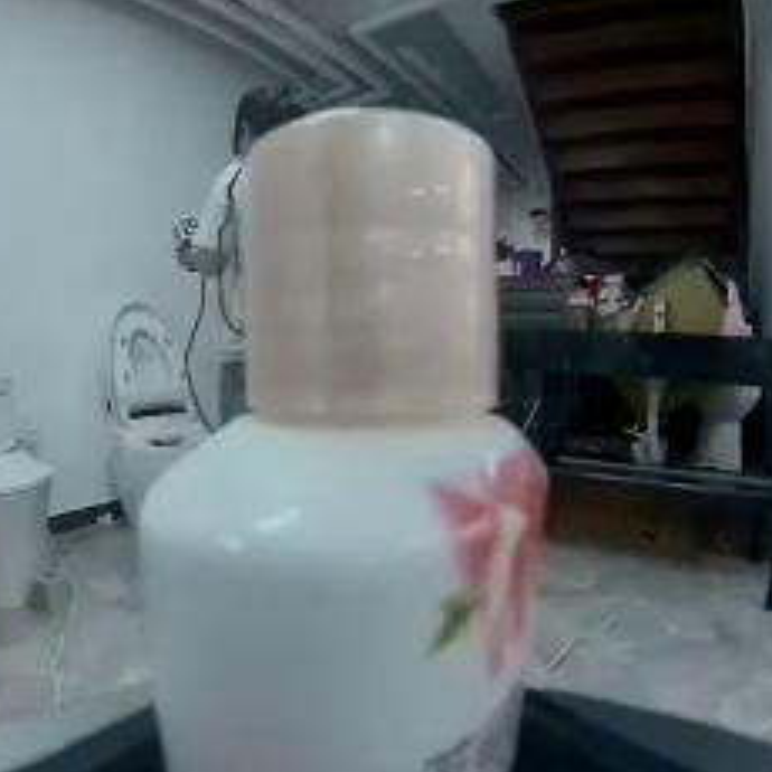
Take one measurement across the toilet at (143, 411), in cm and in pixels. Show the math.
Real size ≈ 35.8 cm
Edge pixels: (112, 413), (196, 410)
Size in pixels = √((196 − 112)² + (413 − 410)²) = 84 px
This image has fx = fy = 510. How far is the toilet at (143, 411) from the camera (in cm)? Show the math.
Distance from the camera = focal length × real size / size in pixels = 510 × 35.8 / 84 = 217.4 cm
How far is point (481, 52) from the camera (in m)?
2.390
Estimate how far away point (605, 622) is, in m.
1.343
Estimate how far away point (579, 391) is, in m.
2.083
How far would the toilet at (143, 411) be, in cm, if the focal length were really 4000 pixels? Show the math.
Distance from the camera = focal length × real size / size in pixels = 4000 × 35.8 / 84 = 1704.8 cm
